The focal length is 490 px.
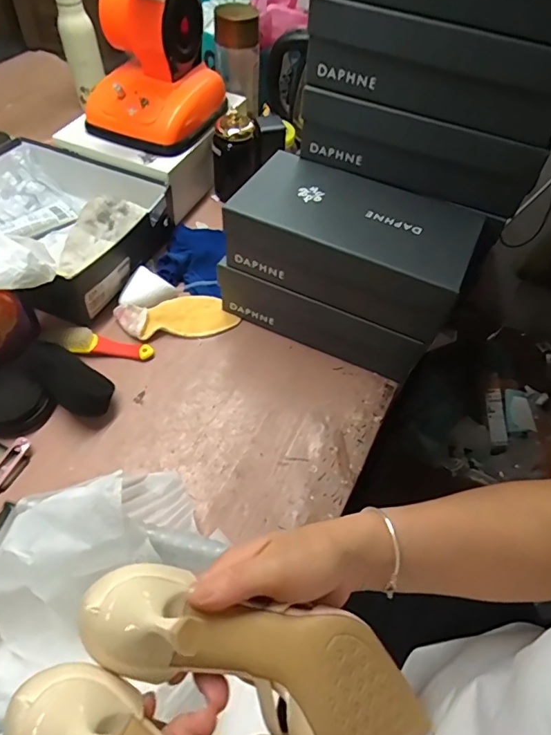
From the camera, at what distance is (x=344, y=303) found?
631mm

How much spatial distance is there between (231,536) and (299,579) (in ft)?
0.92

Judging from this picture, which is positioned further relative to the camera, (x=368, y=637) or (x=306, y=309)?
(x=306, y=309)

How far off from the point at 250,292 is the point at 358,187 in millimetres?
203

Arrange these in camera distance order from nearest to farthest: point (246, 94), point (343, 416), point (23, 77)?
point (343, 416) < point (246, 94) < point (23, 77)

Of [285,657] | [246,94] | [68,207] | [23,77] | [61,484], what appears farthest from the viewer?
[23,77]

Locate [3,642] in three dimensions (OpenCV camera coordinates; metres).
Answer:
(-0.259, 0.261, 0.476)

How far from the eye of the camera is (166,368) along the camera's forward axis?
2.282 feet

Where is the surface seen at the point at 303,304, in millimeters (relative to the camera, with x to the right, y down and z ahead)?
(38, -85, 666)

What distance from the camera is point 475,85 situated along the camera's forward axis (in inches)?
21.43

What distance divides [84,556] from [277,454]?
0.28 m

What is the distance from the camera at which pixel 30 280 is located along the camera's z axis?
59.2cm

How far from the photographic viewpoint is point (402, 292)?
57.5 centimetres

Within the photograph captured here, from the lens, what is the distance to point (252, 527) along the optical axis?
0.58 m

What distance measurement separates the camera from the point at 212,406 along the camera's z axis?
0.66m

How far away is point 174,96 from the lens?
2.588 ft

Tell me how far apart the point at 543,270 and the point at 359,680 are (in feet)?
3.29

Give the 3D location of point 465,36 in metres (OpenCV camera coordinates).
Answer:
(0.196, -0.342, 0.501)

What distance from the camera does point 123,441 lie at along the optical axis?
62.8 centimetres

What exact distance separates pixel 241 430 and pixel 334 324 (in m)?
0.19

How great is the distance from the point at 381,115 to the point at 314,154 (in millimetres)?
103

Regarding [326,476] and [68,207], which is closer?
[326,476]

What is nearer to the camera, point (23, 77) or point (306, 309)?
point (306, 309)
